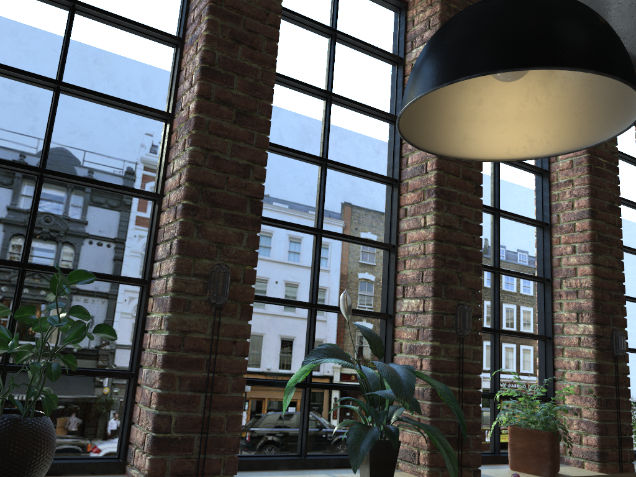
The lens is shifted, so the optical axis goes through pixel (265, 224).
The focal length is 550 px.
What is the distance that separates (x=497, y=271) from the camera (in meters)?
3.08

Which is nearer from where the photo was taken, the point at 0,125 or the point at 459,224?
the point at 0,125

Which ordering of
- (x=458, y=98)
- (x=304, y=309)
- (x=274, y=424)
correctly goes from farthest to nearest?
(x=304, y=309)
(x=274, y=424)
(x=458, y=98)

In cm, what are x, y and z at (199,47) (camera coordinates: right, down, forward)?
(-26, -68, 210)

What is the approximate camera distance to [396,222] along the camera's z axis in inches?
107

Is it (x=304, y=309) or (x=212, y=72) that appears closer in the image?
(x=212, y=72)

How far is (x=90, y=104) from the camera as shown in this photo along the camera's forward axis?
2106mm

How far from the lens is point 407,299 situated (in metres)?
2.58

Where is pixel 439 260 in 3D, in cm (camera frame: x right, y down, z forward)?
(79, 16, 249)

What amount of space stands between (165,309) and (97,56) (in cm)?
104

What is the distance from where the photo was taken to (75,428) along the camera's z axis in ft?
6.27

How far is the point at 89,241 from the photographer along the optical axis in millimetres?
2027

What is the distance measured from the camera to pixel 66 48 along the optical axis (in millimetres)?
2067

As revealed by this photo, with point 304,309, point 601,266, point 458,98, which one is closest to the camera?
point 458,98

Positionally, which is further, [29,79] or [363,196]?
[363,196]

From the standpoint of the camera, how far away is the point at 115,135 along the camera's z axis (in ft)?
7.01

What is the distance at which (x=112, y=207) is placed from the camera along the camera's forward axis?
2.09 m

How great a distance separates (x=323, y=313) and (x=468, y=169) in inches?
39.8

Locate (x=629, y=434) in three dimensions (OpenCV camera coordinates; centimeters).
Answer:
(199, 115, 300)

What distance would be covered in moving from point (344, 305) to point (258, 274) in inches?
15.2

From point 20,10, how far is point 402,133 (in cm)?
151

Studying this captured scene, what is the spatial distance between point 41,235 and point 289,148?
112cm

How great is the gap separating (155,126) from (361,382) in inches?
53.6
